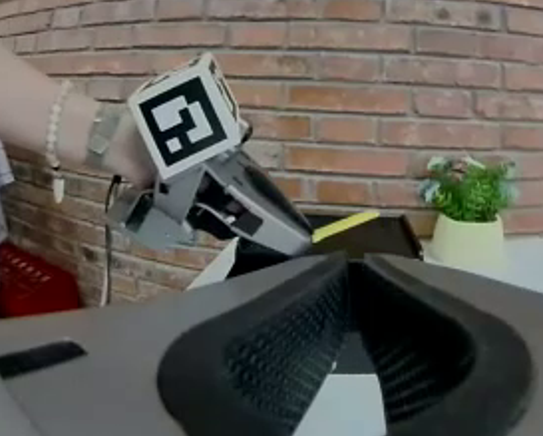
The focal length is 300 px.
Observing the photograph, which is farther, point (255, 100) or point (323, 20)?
point (255, 100)

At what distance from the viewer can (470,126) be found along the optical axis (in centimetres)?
47.6

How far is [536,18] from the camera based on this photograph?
35.5cm

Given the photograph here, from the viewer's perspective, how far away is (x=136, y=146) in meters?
0.26

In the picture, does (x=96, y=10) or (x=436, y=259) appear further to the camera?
(x=96, y=10)

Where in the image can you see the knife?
[343,225]

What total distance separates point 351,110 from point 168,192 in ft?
1.30

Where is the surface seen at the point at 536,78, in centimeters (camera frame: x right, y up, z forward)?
(52.4, 24.0, 40.3)

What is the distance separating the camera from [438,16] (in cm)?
41.6

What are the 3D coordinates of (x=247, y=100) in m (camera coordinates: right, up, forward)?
(-0.055, 0.226, 0.575)

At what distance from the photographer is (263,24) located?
1.689ft

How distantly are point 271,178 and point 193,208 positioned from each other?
1.147 ft

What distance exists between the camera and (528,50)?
0.39 m

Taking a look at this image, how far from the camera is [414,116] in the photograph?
498mm

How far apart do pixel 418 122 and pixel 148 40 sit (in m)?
0.61

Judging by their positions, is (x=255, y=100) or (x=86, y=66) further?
(x=86, y=66)

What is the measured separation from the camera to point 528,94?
42.0cm

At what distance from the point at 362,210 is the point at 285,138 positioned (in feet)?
0.69
